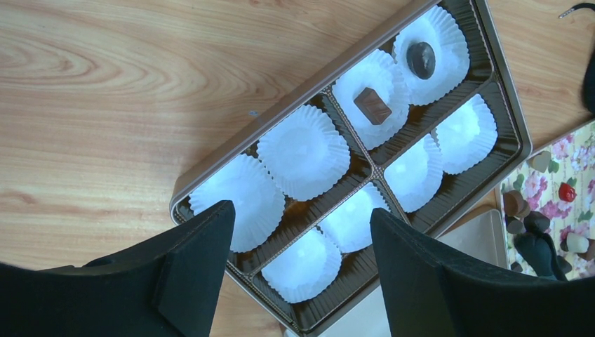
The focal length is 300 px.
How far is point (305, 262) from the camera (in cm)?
33.3
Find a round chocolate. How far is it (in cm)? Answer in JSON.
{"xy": [420, 52], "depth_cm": 29.3}
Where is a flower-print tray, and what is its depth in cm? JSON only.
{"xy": [571, 170], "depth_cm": 43.4}
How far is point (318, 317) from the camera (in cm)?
31.4
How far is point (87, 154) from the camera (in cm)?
25.0
